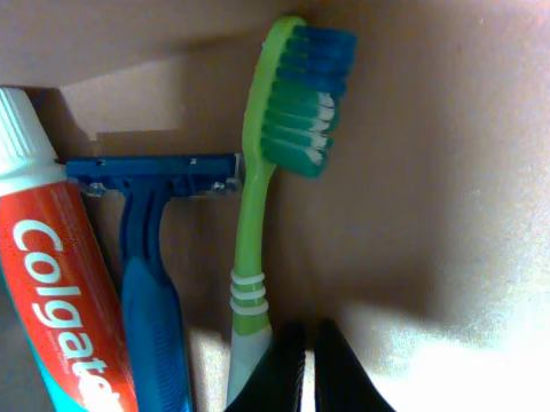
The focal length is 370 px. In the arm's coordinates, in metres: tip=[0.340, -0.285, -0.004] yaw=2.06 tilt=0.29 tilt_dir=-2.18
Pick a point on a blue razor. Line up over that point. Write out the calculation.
Blue razor: at (154, 179)
Spot straight below the gripper: (298, 332)
Error right in the image ≈ -0.033 m
Error up in the image ≈ 0.041 m
Image right, in the arm's axes = (cos(yaw), sin(yaw)) = (cos(2.06), sin(2.06)) = (-0.470, 0.883)
Image up, in the arm's axes = (-sin(yaw), cos(yaw)) = (-0.883, -0.470)
Move = error right × image right + error up × image up = -0.033 × (-0.470, 0.883) + 0.041 × (-0.883, -0.470) = (-0.021, -0.048) m
Goal = tip + move = (0.340, -0.285) + (-0.021, -0.048) = (0.319, -0.333) m
Distance to move = √((-0.021)² + (-0.048)²) = 0.052 m
Lined up before the move (within 0.02 m)? 0.052 ≥ 0.02, so no
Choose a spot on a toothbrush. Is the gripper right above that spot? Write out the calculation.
Toothbrush: at (306, 57)
Spot straight below the gripper: (298, 332)
Error right in the image ≈ 0.002 m
Error up in the image ≈ 0.066 m
Image right, in the arm's axes = (cos(yaw), sin(yaw)) = (cos(2.06), sin(2.06)) = (-0.470, 0.883)
Image up, in the arm's axes = (-sin(yaw), cos(yaw)) = (-0.883, -0.470)
Move = error right × image right + error up × image up = 0.002 × (-0.470, 0.883) + 0.066 × (-0.883, -0.470) = (-0.059, -0.029) m
Goal = tip + move = (0.340, -0.285) + (-0.059, -0.029) = (0.281, -0.314) m
Distance to move = √((-0.059)² + (-0.029)²) = 0.066 m
Lined up (within 0.02 m)? 0.066 ≥ 0.02, so no
